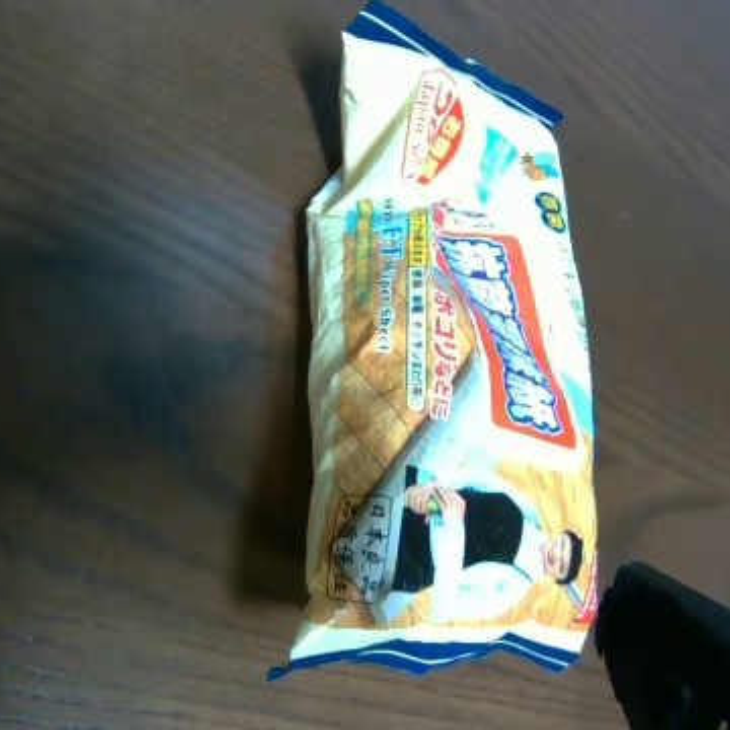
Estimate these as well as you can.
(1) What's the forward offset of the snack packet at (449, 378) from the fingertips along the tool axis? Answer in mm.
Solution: Moving straight along its axis, the tool tip reaches the level of the snack packet at (449, 378) after 92 millimeters.
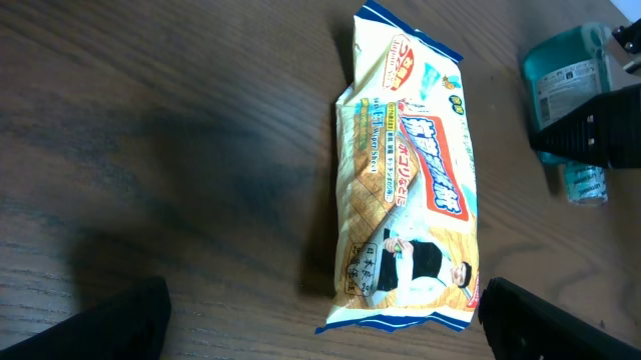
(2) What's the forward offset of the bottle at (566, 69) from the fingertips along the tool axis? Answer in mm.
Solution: Moving straight along its axis, the tool tip reaches the level of the bottle at (566, 69) after 272 millimeters.
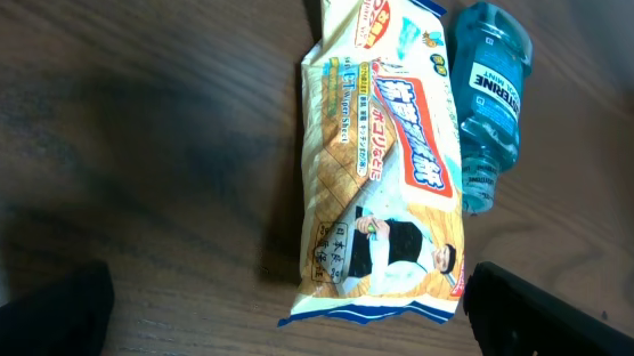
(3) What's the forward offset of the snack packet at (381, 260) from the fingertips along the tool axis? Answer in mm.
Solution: Moving straight along its axis, the tool tip reaches the level of the snack packet at (381, 260) after 61 millimeters.
